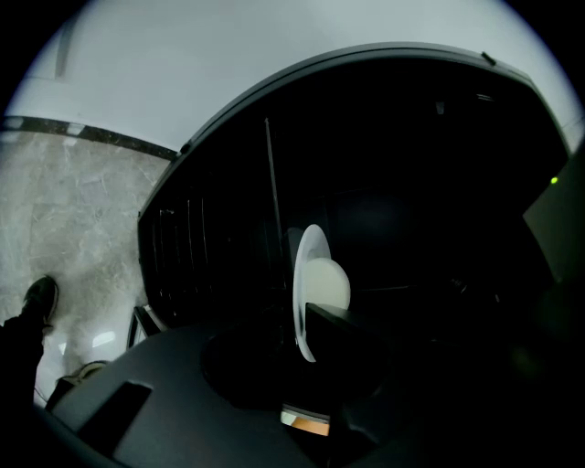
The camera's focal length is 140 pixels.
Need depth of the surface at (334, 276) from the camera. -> 13.5cm
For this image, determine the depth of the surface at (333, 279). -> 13.5cm
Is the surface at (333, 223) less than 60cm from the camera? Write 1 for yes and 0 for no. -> 1
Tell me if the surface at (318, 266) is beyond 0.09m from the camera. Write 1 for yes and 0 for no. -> 1
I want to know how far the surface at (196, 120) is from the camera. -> 36.4cm
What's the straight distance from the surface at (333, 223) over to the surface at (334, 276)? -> 22.7cm
